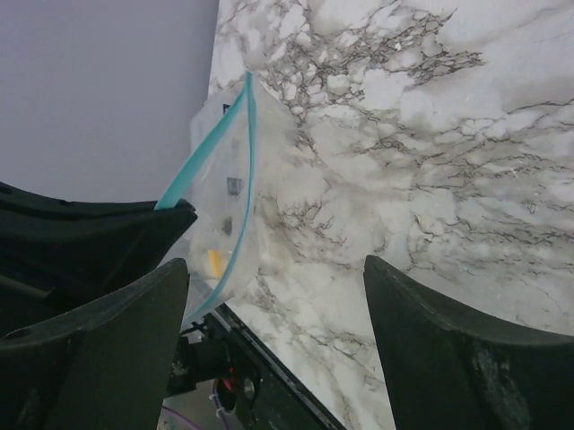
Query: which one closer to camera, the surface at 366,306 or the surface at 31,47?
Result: Pretty sure it's the surface at 366,306.
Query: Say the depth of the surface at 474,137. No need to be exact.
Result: I'd estimate 28 centimetres.
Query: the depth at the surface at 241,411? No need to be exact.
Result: Its depth is about 56 centimetres.
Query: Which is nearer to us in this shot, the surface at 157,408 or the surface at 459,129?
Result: It's the surface at 157,408.
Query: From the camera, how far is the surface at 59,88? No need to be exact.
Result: About 61 centimetres.
